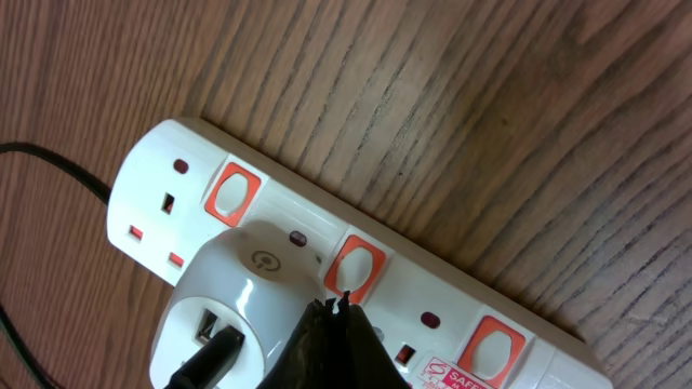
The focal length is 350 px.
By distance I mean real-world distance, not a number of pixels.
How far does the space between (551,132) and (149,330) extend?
0.226 meters

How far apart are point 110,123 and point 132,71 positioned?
0.099 ft

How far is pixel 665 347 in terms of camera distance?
126 millimetres

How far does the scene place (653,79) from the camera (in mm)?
110

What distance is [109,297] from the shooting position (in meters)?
0.206

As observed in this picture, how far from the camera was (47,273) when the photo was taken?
8.58 inches

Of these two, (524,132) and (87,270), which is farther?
(87,270)

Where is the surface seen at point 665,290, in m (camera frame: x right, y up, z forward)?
(0.113, -0.034, 0.122)

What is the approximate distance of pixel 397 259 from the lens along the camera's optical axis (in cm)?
12.6

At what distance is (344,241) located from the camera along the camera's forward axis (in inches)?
5.09

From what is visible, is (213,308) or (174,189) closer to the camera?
(213,308)

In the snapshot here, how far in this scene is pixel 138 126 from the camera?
0.170 metres

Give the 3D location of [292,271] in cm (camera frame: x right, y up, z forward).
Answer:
(-1.6, -2.5, 11.0)

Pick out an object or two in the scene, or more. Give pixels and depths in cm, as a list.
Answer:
- white adapter (234, 296): 10.0 cm

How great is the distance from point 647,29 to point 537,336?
0.104 meters

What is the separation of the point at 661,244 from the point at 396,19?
0.396 ft

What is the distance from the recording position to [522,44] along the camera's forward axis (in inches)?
4.61

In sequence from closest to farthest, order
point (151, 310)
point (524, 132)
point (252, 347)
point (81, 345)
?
point (252, 347) < point (524, 132) < point (151, 310) < point (81, 345)
